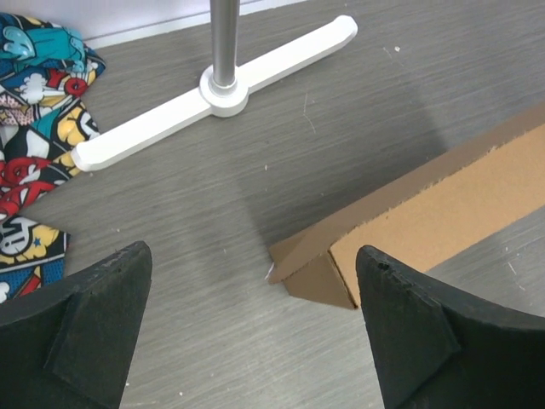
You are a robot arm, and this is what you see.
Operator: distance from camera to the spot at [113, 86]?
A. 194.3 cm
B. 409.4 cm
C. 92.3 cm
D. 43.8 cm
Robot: D.
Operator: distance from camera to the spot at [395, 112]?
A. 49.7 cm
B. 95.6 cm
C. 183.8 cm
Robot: A.
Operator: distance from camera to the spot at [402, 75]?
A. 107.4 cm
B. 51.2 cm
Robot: B.
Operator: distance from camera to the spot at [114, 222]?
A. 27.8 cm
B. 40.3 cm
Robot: B.
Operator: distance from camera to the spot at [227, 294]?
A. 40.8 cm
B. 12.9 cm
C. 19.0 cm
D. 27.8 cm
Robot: A.
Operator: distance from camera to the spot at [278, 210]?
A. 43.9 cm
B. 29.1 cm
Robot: A.
